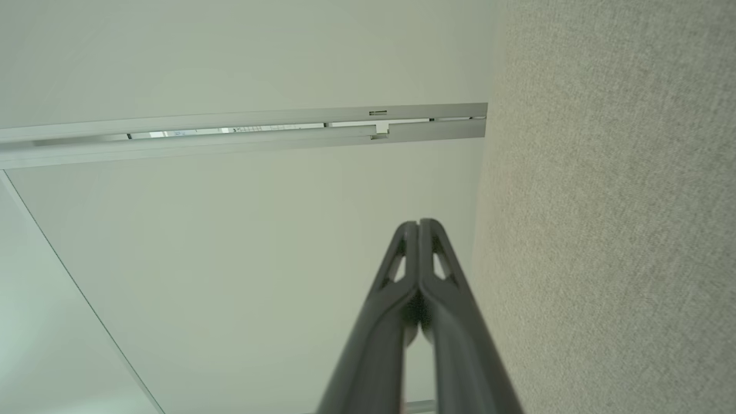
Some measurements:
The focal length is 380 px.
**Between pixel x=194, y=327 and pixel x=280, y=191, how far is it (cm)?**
51.1 centimetres

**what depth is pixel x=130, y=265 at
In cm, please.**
96.6 centimetres

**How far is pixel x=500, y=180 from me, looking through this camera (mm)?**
368 millimetres

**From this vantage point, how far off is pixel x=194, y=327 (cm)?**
108.5 centimetres

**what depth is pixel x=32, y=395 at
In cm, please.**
122.7 centimetres

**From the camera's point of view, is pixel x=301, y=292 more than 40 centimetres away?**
yes

